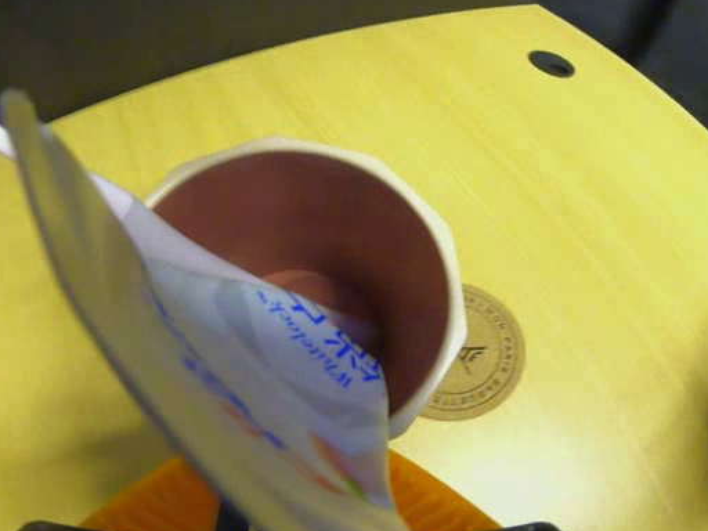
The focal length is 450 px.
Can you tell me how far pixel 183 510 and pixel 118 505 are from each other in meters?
0.02

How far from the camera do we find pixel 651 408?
0.23m

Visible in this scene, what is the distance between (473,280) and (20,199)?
1.163 feet

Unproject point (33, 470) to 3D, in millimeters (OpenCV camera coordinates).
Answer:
(-187, 149, 190)

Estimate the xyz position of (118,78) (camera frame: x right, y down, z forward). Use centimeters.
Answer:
(-19.4, -17.9, 30.2)

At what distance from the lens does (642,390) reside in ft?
0.79

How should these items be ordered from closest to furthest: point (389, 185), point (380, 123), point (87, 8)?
1. point (389, 185)
2. point (87, 8)
3. point (380, 123)

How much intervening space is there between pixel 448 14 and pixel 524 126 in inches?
8.33

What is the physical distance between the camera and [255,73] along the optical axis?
14.19 inches

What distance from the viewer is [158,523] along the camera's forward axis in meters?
0.08

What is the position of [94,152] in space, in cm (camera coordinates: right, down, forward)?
(-21.2, -10.4, 30.8)

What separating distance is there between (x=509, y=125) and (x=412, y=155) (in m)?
0.10

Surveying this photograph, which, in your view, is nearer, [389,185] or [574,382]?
[389,185]

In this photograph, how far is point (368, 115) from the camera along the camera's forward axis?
1.116ft

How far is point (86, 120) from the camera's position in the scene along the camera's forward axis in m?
0.33

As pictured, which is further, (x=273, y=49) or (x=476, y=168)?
(x=273, y=49)

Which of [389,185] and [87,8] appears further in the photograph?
[87,8]

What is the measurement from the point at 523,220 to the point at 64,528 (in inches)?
12.32

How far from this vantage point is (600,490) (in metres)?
0.21

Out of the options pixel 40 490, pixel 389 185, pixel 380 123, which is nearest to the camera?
pixel 389 185

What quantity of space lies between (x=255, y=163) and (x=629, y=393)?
0.28 meters

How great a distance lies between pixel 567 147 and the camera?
0.34 metres

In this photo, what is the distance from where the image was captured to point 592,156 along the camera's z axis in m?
0.34
